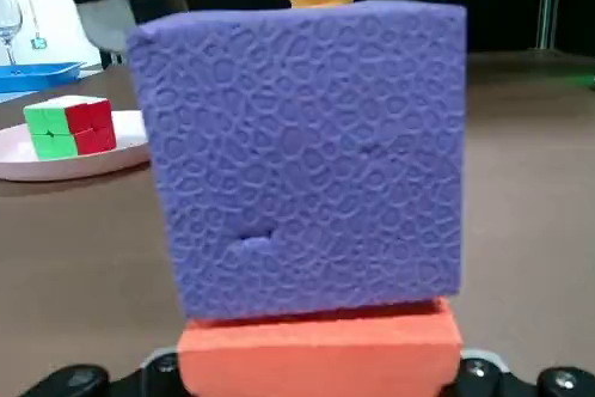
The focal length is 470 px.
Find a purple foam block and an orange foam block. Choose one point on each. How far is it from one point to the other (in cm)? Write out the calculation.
Purple foam block: at (301, 156), depth ≈ 8.1 cm
Orange foam block: at (320, 378), depth ≈ 9.2 cm
Gap in the image plane ≈ 4.4 cm
Depth gap = 9.2 - 8.1 = 1.1 cm
Straight-line distance = √(gap in the image plane² + depth gap²) = √(4.4² + 1.1²) = 4.5 cm
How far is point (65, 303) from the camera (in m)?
0.219
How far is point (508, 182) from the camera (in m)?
0.354
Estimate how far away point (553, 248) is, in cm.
25.7
